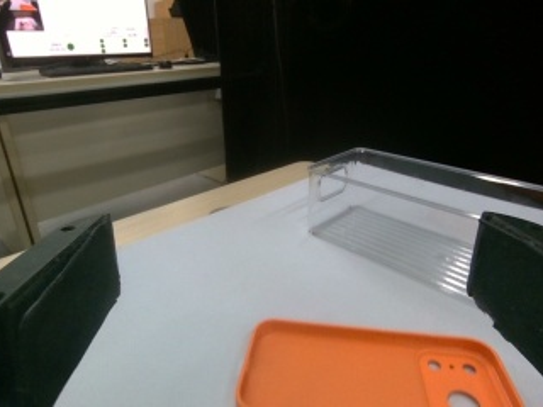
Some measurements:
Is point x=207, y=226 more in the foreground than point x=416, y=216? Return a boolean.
false
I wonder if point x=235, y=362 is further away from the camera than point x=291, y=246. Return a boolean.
false
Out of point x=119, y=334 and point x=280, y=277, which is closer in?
point x=119, y=334
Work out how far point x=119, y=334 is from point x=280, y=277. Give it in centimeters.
13.5 centimetres
